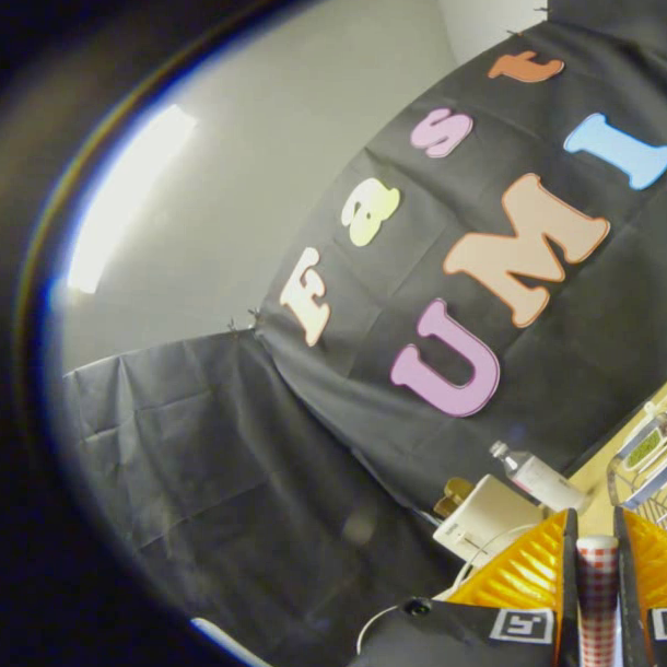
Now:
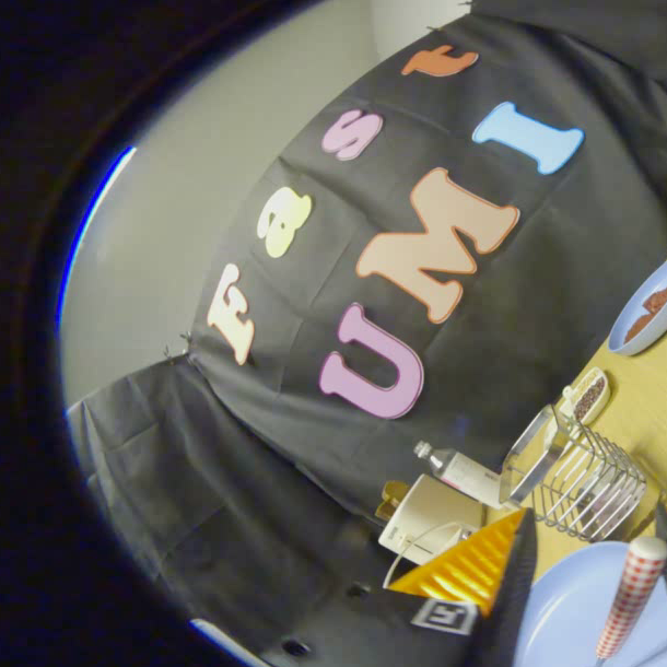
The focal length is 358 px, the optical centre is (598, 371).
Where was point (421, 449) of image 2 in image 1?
[497, 449]
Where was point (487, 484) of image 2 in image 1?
[561, 490]
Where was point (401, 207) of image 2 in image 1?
[492, 209]
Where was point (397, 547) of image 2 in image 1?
[452, 544]
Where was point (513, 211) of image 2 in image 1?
[604, 223]
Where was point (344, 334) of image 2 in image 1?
[424, 328]
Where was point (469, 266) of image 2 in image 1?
[557, 273]
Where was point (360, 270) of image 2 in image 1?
[446, 267]
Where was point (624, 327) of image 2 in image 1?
out of view
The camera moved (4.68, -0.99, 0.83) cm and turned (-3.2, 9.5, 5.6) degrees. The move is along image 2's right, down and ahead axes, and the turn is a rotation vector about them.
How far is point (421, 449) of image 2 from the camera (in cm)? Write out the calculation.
Same point in image 1: (497, 449)
Lens distortion: too large to triangulate
Estimated depth ≈ 52.0 cm
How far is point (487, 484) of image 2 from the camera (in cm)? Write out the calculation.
Same point in image 1: (561, 490)
Lens distortion: too large to triangulate
Estimated depth ≈ 52.4 cm
